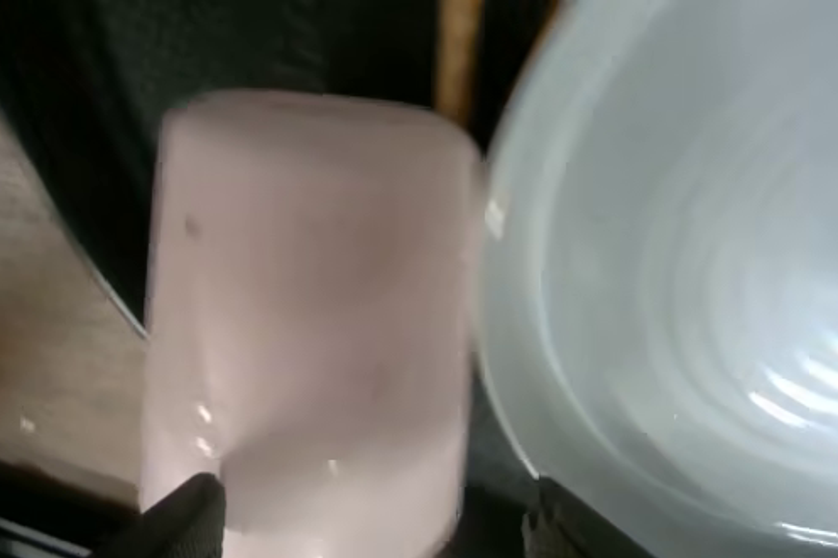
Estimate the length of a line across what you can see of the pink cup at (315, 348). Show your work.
Physical size ≈ 5.9 cm
Opposite edges: (150, 338), (467, 358)
Size in the image = √((467 - 150)² + (358 - 338)²) = 318 px
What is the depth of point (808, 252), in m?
0.115
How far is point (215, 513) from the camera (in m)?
0.090
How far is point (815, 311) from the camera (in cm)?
11.9
